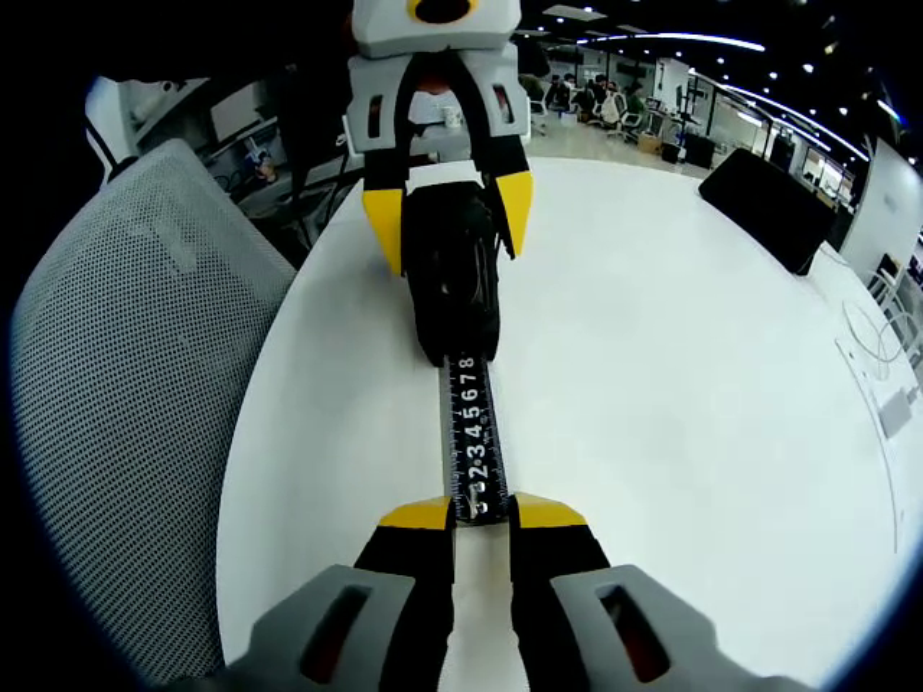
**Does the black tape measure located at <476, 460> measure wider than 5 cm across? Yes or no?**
No.

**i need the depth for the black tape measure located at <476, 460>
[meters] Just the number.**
0.130

